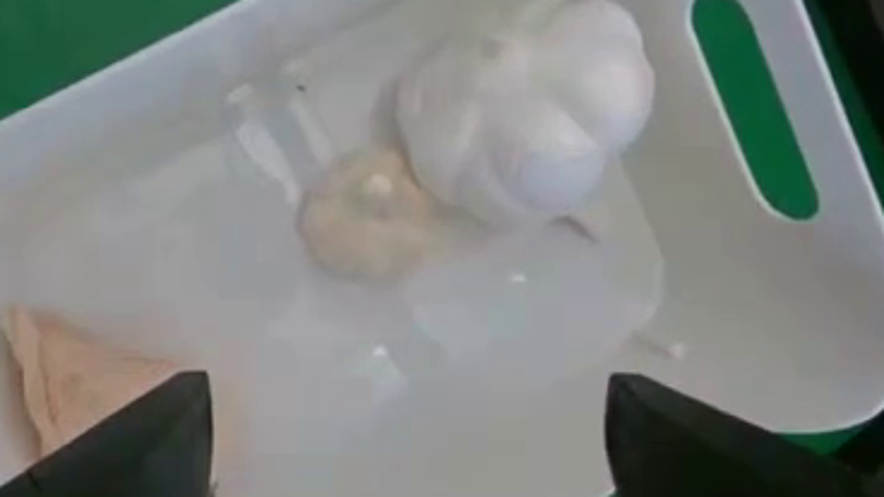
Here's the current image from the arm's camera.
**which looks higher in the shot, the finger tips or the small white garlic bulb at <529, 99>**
The small white garlic bulb at <529, 99>

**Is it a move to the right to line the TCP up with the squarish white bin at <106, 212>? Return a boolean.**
False

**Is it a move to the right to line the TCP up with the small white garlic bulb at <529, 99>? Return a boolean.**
True

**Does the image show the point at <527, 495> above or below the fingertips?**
Below

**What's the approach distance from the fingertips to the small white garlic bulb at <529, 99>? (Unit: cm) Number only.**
8.4

